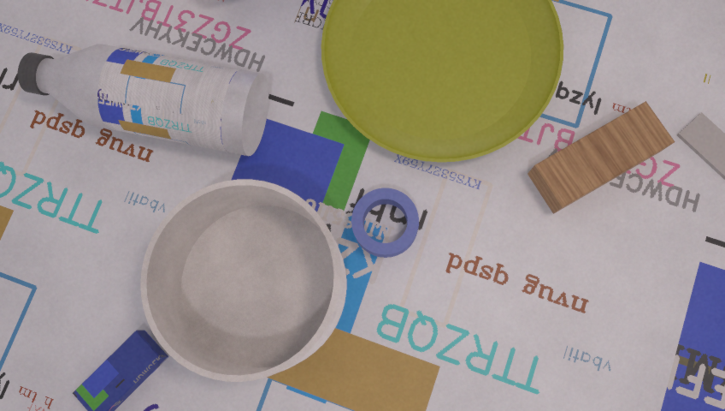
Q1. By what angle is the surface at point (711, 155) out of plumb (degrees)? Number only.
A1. 89

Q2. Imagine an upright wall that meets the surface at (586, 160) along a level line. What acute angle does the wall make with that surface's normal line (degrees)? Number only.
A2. 0

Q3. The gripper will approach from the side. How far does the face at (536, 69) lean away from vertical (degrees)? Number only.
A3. 64

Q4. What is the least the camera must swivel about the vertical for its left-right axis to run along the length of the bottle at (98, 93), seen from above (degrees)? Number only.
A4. 12

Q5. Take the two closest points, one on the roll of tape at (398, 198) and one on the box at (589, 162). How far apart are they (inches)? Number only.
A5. 3

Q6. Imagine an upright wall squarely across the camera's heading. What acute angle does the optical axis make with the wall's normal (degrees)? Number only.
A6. 78

